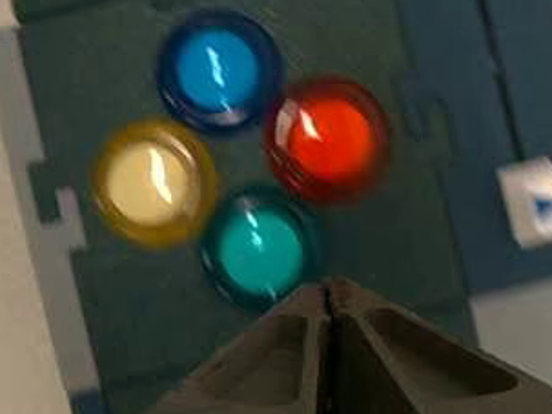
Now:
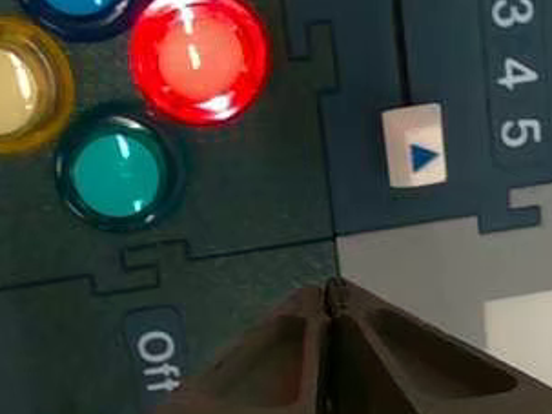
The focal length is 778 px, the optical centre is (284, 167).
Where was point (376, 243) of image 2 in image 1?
[507, 300]
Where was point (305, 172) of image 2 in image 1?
[432, 239]
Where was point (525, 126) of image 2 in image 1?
out of view
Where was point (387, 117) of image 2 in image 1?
[502, 173]
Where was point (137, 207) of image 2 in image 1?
[280, 283]
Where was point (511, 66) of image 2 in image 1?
out of view
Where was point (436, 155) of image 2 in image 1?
out of view
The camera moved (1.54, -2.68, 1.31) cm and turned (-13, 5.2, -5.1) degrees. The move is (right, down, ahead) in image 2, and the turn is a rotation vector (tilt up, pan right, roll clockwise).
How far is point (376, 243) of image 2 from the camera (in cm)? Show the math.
In image 1: (507, 300)
Lens distortion: small
Without the rotation = (507, 300) rotated by (13, -5.2, 5.1) degrees = (425, 137)
Disparity in y = 137 - 243 = -106 px
Pixels from centre = 137 - 167 = -30 px
Depth = (focal length × move down - pixels from centre × move ahead) / disparity = (778 × (-2.68) - (-30) × 1.31) / (-106) = (-2085.04 - (-39.3)) / (-106) = -2045.74 / (-106) = 19.3 cm
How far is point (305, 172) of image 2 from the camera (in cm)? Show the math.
In image 1: (432, 239)
Lens distortion: small
Without the rotation = (432, 239) rotated by (13, -5.2, 5.1) degrees = (361, 72)
Disparity in y = 72 - 172 = -100 px
Pixels from centre = 72 - 167 = -95 px
Depth = (focal length × move down - pixels from centre × move ahead) / disparity = (778 × (-2.68) - (-95) × 1.31) / (-100) = (-2085.04 - (-124.45)) / (-100) = -1960.59 / (-100) = 19.6 cm
